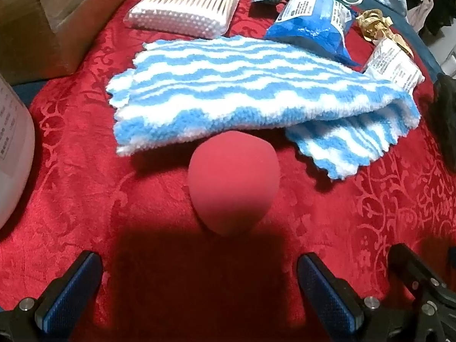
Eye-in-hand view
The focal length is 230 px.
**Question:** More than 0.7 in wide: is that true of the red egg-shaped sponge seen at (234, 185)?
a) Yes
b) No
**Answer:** a

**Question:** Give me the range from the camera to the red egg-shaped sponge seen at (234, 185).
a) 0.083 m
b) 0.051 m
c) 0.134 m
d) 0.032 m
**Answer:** a

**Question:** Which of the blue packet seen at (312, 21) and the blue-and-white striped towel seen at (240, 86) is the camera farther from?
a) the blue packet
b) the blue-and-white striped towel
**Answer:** a

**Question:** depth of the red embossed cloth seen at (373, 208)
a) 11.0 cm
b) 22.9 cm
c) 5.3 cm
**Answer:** a

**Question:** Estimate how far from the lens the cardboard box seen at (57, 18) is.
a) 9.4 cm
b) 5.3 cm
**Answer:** a

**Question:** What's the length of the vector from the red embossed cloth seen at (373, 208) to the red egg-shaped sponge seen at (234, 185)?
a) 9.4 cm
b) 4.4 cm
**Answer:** a

